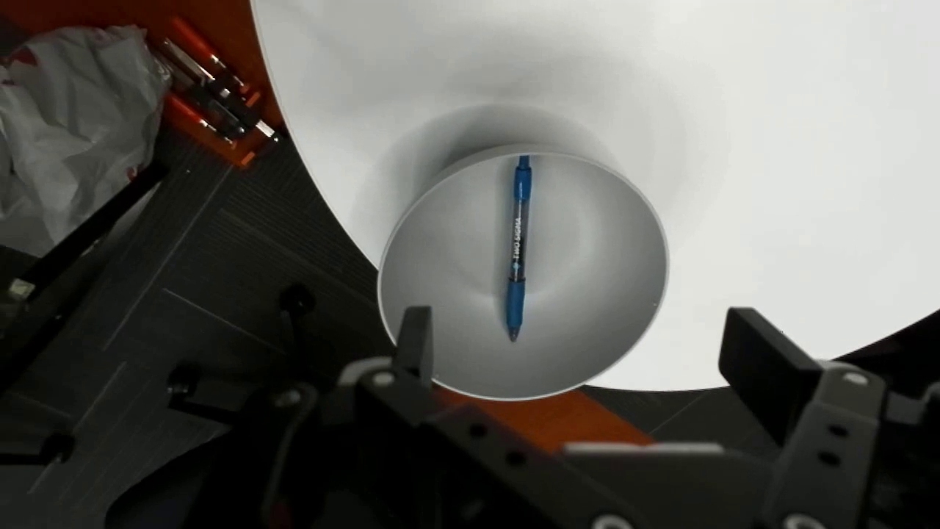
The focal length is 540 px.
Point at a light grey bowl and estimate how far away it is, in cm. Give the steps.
Location: (598, 261)
Edge pixels: (431, 189), (617, 360)
Apparent size = sqrt((617 - 431)^2 + (360 - 189)^2) = 253 px
Physical size ≈ 16.2 cm
Distance = focal length * physical size / apparent size = 540 * 16.2 / 253 = 34.6 cm
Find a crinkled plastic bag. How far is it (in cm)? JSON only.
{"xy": [83, 78], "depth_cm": 79.0}
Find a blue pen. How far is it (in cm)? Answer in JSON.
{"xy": [523, 171], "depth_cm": 33.5}
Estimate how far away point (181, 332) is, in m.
1.227
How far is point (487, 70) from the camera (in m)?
0.312
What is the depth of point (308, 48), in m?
0.293
